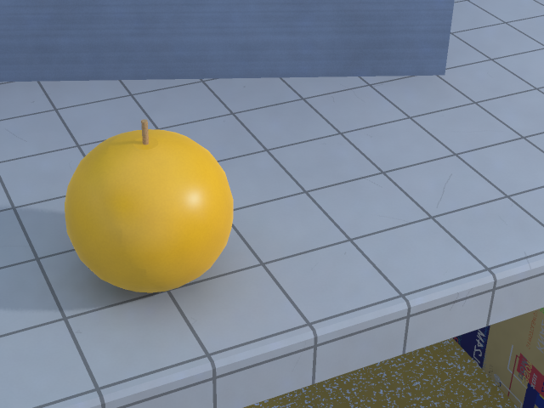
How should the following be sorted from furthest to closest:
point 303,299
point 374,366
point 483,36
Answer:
point 374,366 → point 483,36 → point 303,299

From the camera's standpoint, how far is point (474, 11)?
0.67 meters

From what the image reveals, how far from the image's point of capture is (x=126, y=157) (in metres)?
0.38

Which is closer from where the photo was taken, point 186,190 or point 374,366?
point 186,190

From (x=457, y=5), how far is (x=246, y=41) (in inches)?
7.52

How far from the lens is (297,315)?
1.304 feet

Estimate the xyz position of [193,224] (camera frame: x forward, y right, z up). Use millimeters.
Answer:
(375, -31, -8)

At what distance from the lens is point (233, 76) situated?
0.58 m

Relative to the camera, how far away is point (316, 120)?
53.8 centimetres

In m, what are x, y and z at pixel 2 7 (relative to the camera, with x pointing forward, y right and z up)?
(0.545, -0.152, 0.111)

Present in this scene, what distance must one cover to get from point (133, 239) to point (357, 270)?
10.6 cm

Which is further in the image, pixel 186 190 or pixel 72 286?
pixel 72 286

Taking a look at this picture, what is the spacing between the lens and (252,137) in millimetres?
521

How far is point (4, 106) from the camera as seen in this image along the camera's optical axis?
0.55 metres

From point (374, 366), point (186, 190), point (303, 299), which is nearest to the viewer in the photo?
point (186, 190)

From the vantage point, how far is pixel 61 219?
45.2 cm

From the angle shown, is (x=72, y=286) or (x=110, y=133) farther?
(x=110, y=133)

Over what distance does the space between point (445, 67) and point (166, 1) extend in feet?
0.56

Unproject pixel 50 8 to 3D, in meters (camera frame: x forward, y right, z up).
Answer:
(0.547, -0.125, 0.111)

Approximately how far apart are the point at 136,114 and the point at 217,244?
173 millimetres

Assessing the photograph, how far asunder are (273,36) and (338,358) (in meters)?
0.23

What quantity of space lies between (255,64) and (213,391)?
0.25 meters

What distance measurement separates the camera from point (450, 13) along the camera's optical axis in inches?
22.29
